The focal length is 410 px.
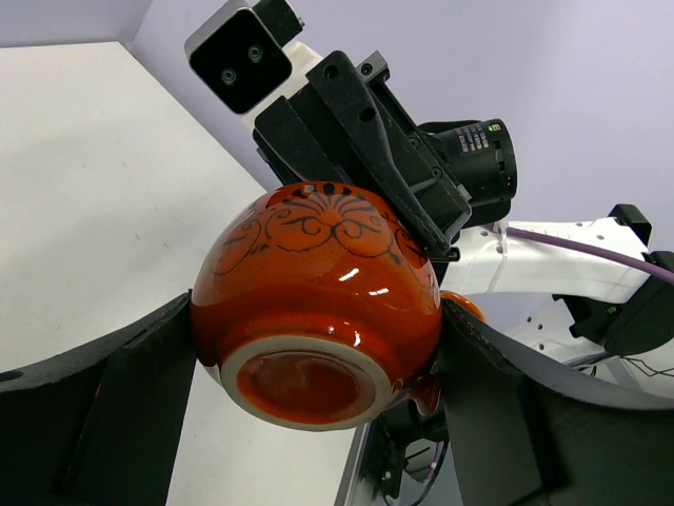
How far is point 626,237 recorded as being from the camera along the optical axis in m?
0.356

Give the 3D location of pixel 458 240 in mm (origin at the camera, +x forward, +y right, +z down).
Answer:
(335, 100, -12)

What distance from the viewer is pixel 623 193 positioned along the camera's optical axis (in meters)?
0.650

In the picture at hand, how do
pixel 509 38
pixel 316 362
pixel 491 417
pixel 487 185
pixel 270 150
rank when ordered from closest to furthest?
1. pixel 491 417
2. pixel 316 362
3. pixel 270 150
4. pixel 487 185
5. pixel 509 38

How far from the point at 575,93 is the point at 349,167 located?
586 millimetres

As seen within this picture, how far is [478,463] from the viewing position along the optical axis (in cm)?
10.1

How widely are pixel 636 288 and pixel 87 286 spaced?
535 mm

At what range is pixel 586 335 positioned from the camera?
40.8 centimetres

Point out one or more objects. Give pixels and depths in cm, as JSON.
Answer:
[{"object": "cup", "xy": [316, 307], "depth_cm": 10.7}]

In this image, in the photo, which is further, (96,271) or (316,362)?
(96,271)

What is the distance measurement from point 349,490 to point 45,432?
54.0 centimetres

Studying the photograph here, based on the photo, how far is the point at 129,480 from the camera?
94 millimetres

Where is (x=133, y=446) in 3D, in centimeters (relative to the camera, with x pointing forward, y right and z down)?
(9.6, -4.7, 4.5)

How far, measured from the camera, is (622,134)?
60.9 cm

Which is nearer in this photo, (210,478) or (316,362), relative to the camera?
(316,362)

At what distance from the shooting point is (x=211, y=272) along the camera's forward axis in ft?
0.399

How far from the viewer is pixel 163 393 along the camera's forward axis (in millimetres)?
112

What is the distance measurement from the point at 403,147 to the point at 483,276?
0.617 ft
